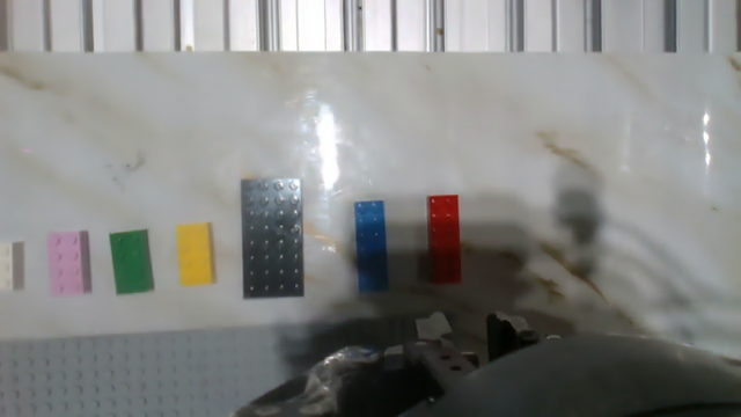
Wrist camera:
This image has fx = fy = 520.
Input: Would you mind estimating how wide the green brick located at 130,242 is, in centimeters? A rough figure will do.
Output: 2 cm.
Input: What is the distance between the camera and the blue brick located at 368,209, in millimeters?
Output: 283 mm.
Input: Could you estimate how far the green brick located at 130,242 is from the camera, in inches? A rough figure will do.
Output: 11 in.
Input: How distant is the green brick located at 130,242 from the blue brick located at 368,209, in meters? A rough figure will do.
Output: 0.12 m.
